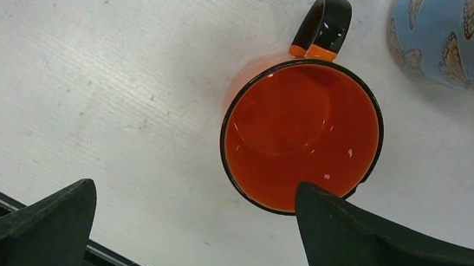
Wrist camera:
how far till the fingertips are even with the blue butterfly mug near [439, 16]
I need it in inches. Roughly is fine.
3 in.
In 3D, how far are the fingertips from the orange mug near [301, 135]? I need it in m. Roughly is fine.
0.14 m.
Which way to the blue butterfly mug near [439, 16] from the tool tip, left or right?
Right.
